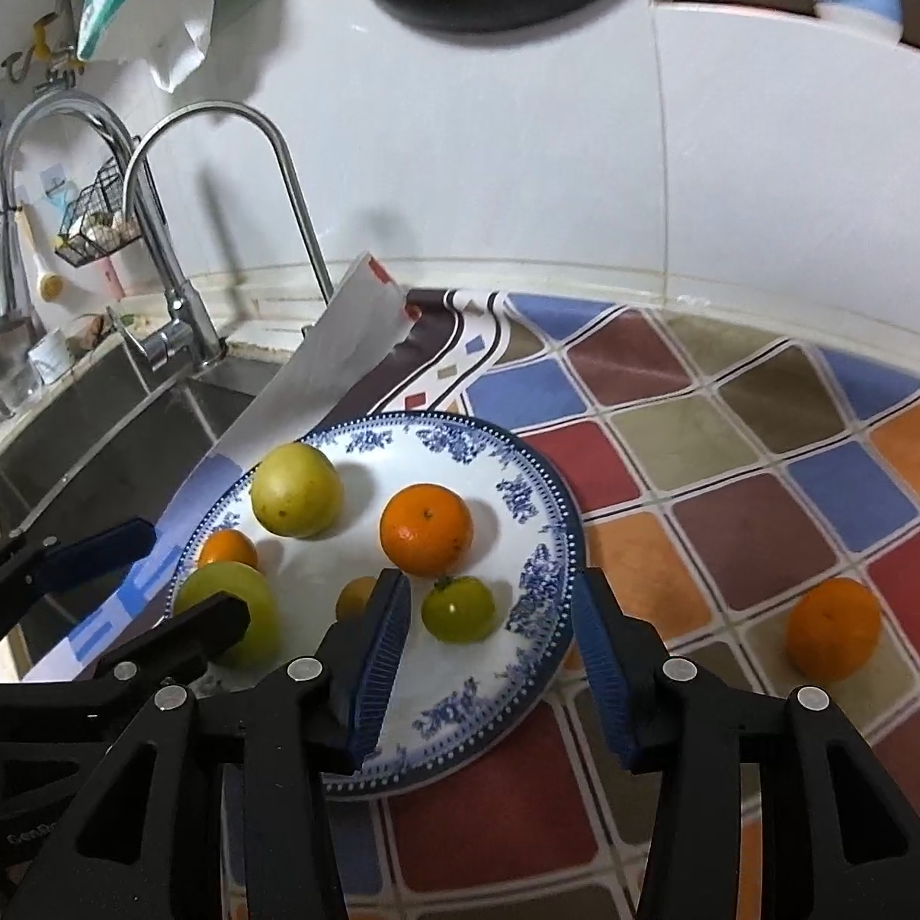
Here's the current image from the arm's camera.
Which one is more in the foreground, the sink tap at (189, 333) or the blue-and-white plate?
The blue-and-white plate is the nearer one.
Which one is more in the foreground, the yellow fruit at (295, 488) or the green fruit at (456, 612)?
The green fruit is the nearer one.
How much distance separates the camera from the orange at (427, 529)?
19.3 cm from the camera.
